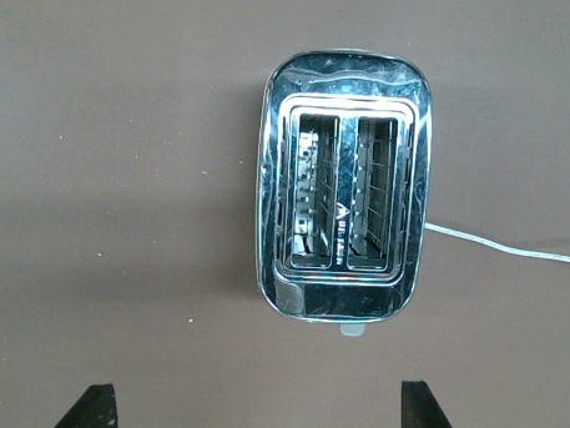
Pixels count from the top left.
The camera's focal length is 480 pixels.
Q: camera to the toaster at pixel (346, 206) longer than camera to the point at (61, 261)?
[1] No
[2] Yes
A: [1]
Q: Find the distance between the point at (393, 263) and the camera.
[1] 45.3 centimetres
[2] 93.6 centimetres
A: [1]
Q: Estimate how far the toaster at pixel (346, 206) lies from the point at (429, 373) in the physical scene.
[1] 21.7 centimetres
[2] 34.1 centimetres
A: [2]
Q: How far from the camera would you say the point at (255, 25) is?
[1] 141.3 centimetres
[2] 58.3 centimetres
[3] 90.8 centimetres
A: [2]
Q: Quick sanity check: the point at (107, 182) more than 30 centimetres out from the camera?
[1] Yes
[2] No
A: [1]
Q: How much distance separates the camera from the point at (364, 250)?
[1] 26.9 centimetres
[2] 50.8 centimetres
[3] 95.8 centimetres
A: [2]
